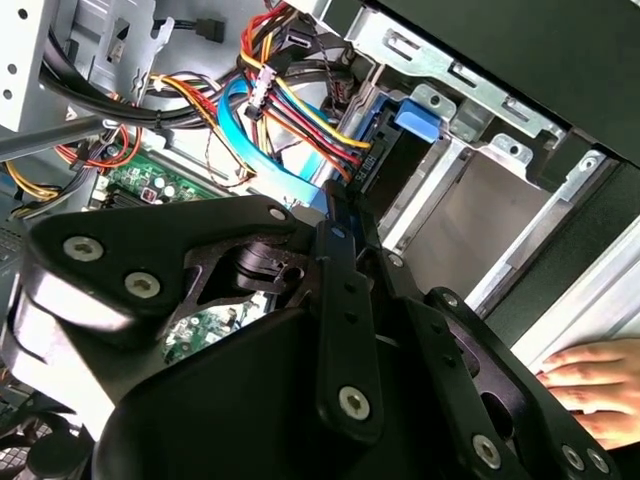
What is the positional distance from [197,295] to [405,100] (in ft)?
0.332

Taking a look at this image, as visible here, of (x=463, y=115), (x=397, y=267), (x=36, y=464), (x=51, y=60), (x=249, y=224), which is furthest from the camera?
(x=36, y=464)

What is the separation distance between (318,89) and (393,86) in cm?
14.5

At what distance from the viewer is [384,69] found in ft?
0.565

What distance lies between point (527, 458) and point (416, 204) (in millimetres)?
100

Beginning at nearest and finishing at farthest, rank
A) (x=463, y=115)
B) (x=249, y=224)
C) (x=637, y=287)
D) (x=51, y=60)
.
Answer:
(x=249, y=224) → (x=463, y=115) → (x=51, y=60) → (x=637, y=287)

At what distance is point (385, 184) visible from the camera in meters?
0.161

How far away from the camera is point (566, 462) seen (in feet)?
0.251

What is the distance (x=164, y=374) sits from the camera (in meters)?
0.064

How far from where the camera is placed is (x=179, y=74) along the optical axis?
26.8 centimetres

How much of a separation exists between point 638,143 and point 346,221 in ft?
0.328

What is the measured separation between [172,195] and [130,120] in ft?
0.248

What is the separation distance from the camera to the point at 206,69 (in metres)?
0.287

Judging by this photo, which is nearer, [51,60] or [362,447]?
[362,447]

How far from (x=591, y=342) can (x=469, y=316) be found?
33.2cm

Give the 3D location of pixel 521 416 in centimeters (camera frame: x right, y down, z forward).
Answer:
(4.7, 4.1, 9.1)

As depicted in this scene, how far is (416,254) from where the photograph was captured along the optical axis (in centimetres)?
30.6

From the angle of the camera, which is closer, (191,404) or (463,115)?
(191,404)

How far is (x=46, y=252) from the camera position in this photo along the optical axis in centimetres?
6.5

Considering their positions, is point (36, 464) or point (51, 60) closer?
point (51, 60)

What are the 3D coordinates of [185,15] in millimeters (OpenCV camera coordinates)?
(-93, -155, 272)

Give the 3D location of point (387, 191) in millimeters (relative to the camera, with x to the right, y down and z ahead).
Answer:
(28, -19, 162)

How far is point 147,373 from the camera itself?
6.8cm
